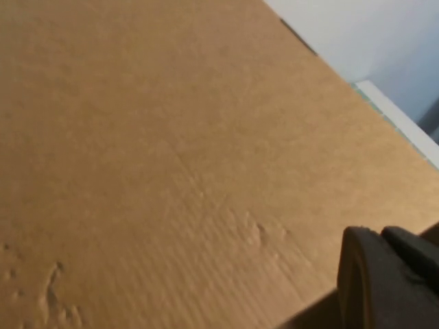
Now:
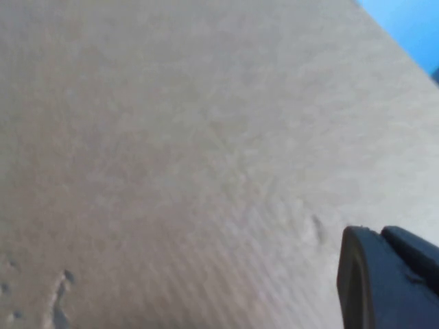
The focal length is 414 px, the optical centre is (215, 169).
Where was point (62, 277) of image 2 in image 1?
[55, 267]
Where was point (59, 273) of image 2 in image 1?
[53, 264]
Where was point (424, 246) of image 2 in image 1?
on the gripper
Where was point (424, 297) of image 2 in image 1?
on the gripper
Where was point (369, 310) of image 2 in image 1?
on the gripper
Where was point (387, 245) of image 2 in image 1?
on the gripper
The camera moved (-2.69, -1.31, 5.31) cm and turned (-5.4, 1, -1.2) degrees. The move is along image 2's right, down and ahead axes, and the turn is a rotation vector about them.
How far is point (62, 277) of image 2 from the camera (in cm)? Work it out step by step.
Same point in image 1: (55, 267)
Lens distortion: small
With the camera's turn undone = (55, 267) rotated by (5.4, -1, 1.2) degrees = (48, 224)
Shift in y = 224 - 277 = -53 px
Pixels from centre = 224 - 169 = 55 px
Depth = (focal length * move down - pixels from centre * move ahead) / shift = (414 * (-1.31) - 55 * 5.31) / (-53) = (-542.34 - 292.05) / (-53) = -834.39 / (-53) = 15.7 cm
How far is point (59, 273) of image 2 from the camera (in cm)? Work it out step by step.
Same point in image 1: (53, 264)
Lens distortion: small
With the camera's turn undone = (53, 264) rotated by (5.4, -1, 1.2) degrees = (46, 221)
Shift in y = 221 - 273 = -52 px
Pixels from centre = 221 - 169 = 52 px
Depth = (focal length * move down - pixels from centre * move ahead) / shift = (414 * (-1.31) - 52 * 5.31) / (-52) = (-542.34 - 276.12) / (-52) = -818.46 / (-52) = 15.7 cm
